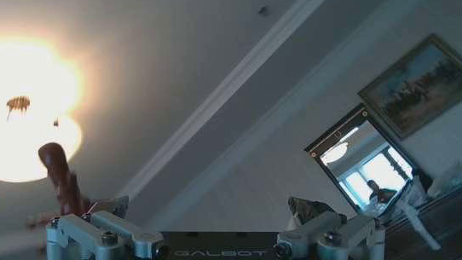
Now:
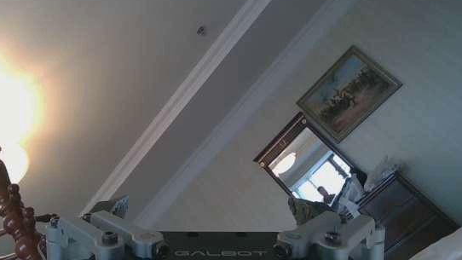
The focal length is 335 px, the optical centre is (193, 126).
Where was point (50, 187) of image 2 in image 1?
[100, 160]
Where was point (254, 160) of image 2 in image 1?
[305, 150]
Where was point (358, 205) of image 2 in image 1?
[418, 211]
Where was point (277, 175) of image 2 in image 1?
[326, 164]
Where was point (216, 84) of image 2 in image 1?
[273, 68]
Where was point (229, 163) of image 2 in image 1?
[278, 150]
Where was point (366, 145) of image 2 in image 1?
[435, 146]
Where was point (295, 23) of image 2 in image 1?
[366, 6]
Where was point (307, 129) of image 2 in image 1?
[367, 122]
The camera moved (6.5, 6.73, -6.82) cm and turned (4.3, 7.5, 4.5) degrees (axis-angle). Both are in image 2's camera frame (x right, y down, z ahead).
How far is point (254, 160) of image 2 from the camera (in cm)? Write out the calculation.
In image 1: (305, 150)
Lens distortion: small
Without the rotation = (305, 150) rotated by (-4.3, -7.5, -4.5) degrees = (261, 167)
Parallax in x = 261 − 254 = 7 px, too small to triangulate
Depth by eye ≈ 376.3 cm
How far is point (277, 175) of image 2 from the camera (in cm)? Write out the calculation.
In image 1: (326, 164)
Lens distortion: small
Without the rotation = (326, 164) rotated by (-4.3, -7.5, -4.5) degrees = (282, 179)
Parallax in x = 282 − 277 = 5 px, too small to triangulate
Depth by eye ≈ 362.7 cm
